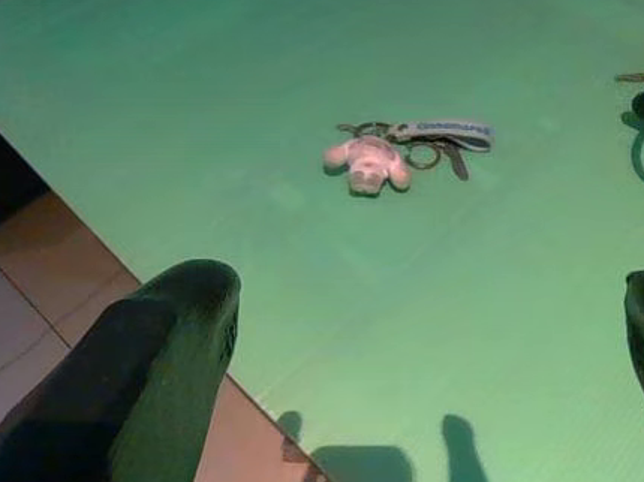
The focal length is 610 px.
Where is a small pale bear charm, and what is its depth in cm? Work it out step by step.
Location: (370, 157)
Opposite edges: (360, 136), (373, 194)
Apparent size = sqrt((373 - 360)**2 + (194 - 136)**2) = 59 px
Real size ~ 3.5 cm
Depth = focal length * real size / apparent size = 610 * 3.5 / 59 = 36.2 cm
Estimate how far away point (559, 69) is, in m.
0.422
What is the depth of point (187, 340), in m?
0.077
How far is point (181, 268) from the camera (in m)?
0.097
